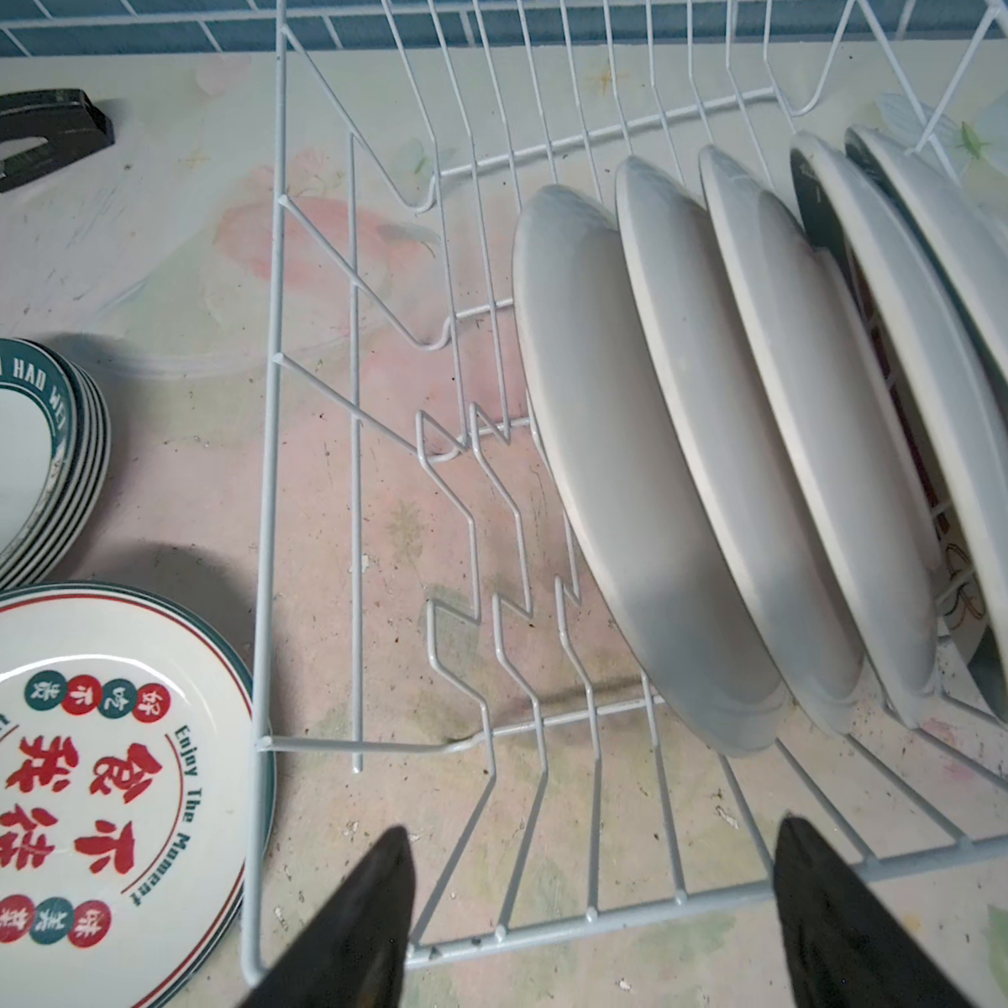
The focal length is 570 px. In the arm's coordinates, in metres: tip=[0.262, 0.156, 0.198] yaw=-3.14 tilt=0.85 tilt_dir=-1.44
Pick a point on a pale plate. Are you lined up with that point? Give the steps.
Pale plate: pixel (45, 729)
Spot straight below the gripper: (640, 795)
Error right in the image ≈ -0.311 m
Error up in the image ≈ 0.031 m
Image right, in the arm's axes = (cos(yaw), sin(yaw)) = (cos(-3.14), sin(-3.14)) = (-1.000, -0.002)
Image up, in the arm's axes = (-sin(yaw), cos(yaw)) = (0.002, -1.000)
Move = error right × image right + error up × image up = -0.311 × (-1.000, -0.002) + 0.031 × (0.002, -1.000) = (0.311, -0.030) m
Target = tip + move = (0.262, 0.156) + (0.311, -0.030) = (0.573, 0.126) m
Length of the move = √(0.311² + (-0.030)²) = 0.312 m
Lined up (within 0.02 m)? 0.312 ≥ 0.02, so no
